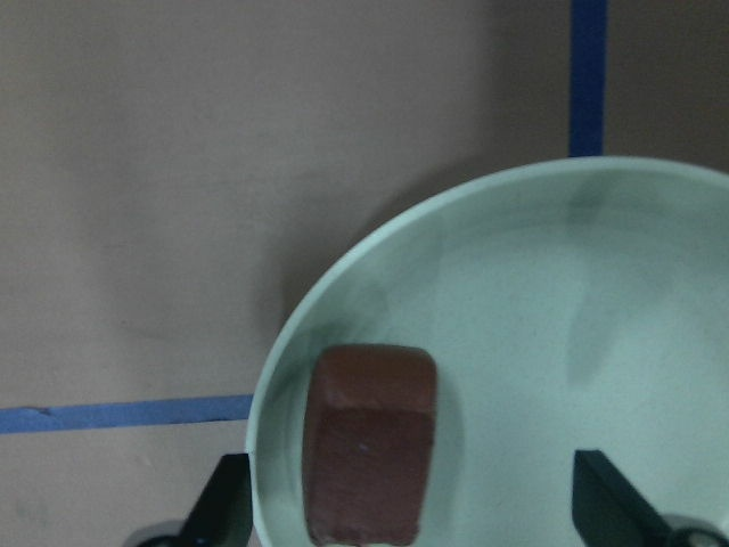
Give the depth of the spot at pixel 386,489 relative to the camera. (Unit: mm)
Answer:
143 millimetres
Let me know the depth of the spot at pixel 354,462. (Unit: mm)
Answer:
140 millimetres
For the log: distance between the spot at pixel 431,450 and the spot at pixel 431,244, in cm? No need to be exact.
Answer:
6 centimetres
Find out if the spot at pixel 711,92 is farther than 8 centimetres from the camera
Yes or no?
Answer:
yes
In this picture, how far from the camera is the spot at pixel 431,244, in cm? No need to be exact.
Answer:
16 centimetres
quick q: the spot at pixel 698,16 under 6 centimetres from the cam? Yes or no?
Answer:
no
